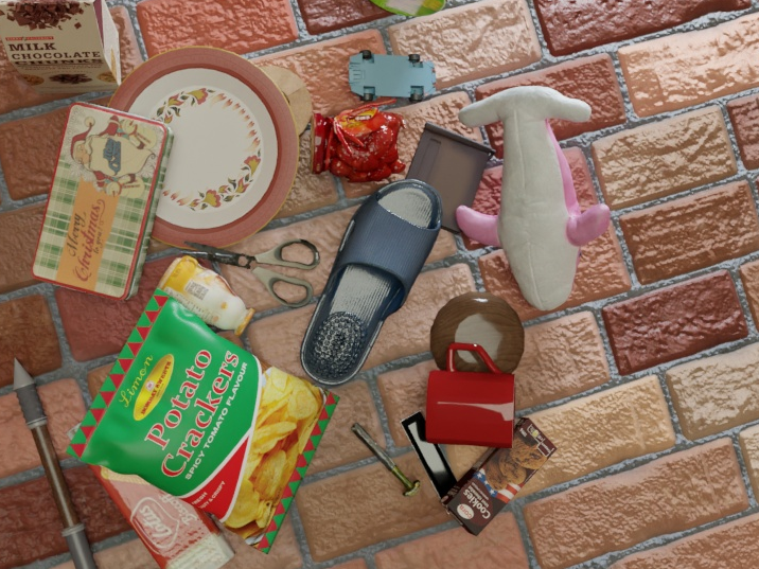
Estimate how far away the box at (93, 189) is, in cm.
108.2
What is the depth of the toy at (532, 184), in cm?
112.7
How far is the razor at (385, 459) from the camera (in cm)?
113.5
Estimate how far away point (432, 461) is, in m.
1.144
